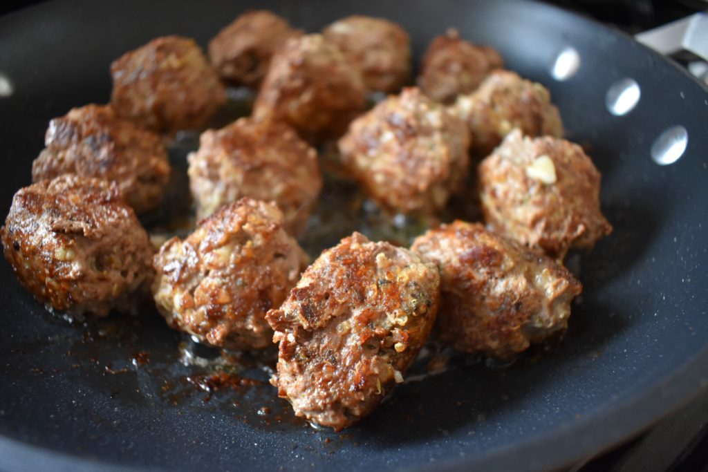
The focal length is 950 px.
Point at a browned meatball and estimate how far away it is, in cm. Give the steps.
Location: (352, 329)
Edges: (298, 415), (403, 249)
Apparent size = sqrt((403 - 298)^2 + (415 - 249)^2) = 196 px
Real size ≈ 4.7 cm
Depth = focal length * real size / apparent size = 950 * 4.7 / 196 = 22.8 cm
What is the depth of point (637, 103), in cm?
29.8
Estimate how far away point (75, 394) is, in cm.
22.9
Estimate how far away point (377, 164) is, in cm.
29.1
